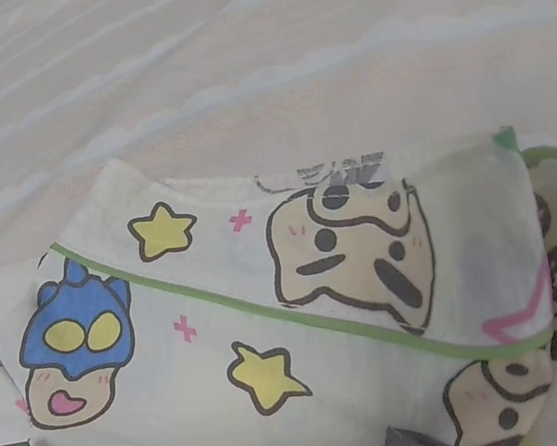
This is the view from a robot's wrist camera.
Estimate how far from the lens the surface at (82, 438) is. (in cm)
The surface at (82, 438) sits about 8.1 cm away.

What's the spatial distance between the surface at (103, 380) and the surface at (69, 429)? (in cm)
About 1.8 cm, straight-line.

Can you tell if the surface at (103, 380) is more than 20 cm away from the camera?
nope

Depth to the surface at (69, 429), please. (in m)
Looks like 0.082 m.

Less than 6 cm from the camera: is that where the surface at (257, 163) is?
nope

